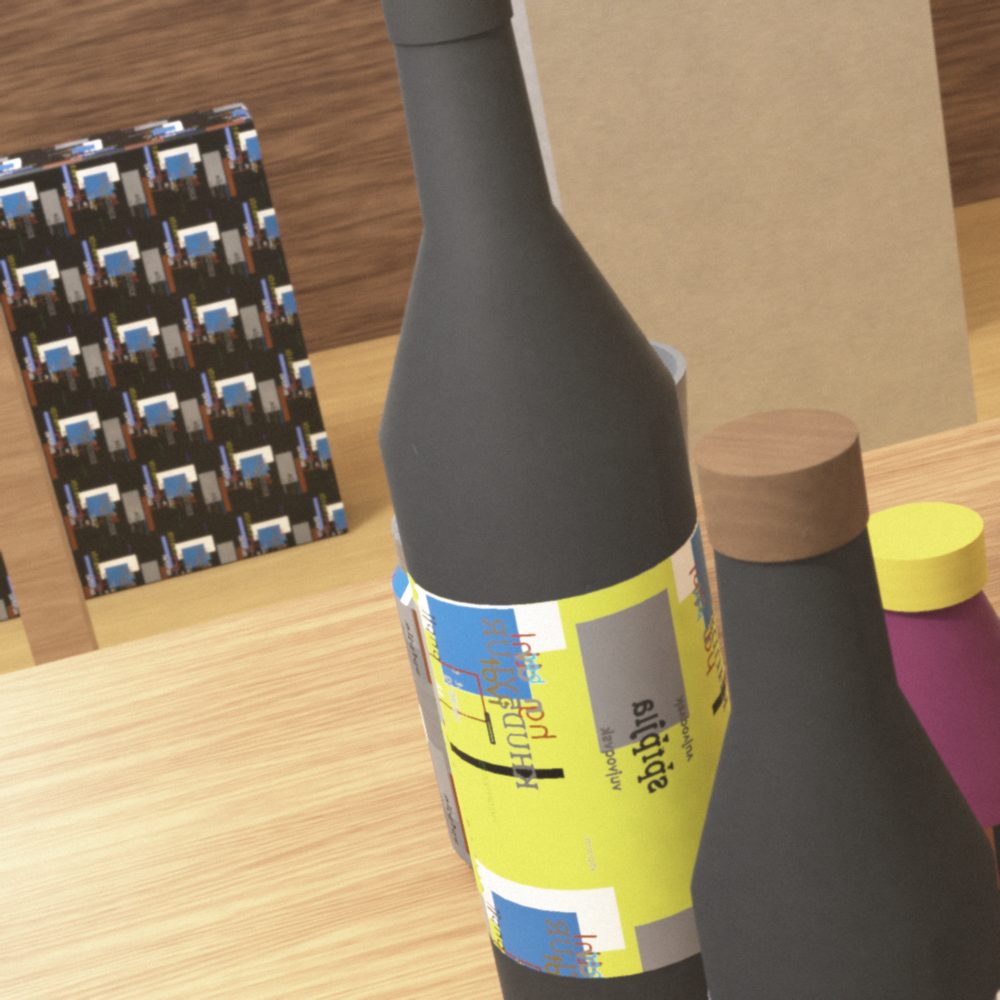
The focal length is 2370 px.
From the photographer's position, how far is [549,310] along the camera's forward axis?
0.562 metres

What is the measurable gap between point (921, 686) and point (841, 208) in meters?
1.782

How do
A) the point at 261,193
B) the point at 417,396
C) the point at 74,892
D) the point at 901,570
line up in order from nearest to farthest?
the point at 901,570, the point at 417,396, the point at 74,892, the point at 261,193

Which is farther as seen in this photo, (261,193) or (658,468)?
(261,193)

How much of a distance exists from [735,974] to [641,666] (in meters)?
0.141

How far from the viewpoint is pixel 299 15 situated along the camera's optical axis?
387.4 cm

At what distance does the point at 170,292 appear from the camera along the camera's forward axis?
3.166 metres

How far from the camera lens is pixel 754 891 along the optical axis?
0.446 m

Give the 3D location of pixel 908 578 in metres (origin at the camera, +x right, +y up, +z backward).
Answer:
(0.092, -0.018, -0.532)

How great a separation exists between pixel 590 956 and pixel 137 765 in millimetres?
291

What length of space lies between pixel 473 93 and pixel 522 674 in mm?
142

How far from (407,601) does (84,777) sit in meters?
0.204

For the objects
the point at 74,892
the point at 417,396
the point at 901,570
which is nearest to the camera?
the point at 901,570

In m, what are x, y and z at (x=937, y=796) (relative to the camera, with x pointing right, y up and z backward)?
(0.083, -0.056, -0.447)

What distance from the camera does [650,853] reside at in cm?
60.4

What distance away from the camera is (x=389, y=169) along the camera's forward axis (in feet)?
13.093

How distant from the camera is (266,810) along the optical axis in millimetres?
813

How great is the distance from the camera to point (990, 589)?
0.862 m

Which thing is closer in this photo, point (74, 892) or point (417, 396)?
point (417, 396)

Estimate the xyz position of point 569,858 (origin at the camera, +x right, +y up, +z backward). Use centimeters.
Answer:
(1.8, -9.2, -60.4)

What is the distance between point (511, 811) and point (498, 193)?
159mm

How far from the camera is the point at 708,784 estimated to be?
61.0 centimetres

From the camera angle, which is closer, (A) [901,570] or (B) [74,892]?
(A) [901,570]
